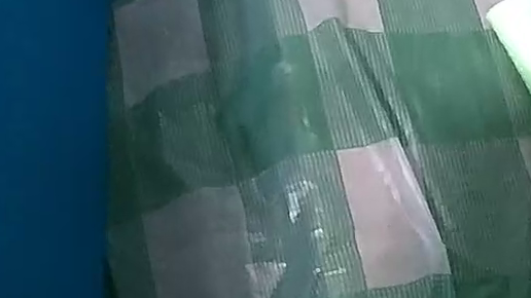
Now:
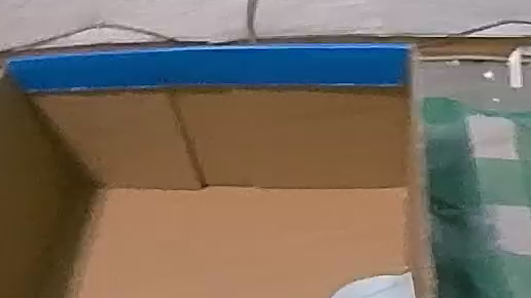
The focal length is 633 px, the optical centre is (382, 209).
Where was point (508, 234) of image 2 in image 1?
out of view
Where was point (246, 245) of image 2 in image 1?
out of view
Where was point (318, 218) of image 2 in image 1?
out of view
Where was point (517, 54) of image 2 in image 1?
out of view
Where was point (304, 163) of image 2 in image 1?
out of view
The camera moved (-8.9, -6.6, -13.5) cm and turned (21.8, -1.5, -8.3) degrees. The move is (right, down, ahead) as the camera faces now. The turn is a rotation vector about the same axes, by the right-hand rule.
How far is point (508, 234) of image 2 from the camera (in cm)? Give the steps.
Match in image 1: out of view, so can't triangulate
Depth ≈ 35.0 cm
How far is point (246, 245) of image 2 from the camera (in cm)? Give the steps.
Match in image 1: out of view, so can't triangulate
Depth ≈ 36.0 cm
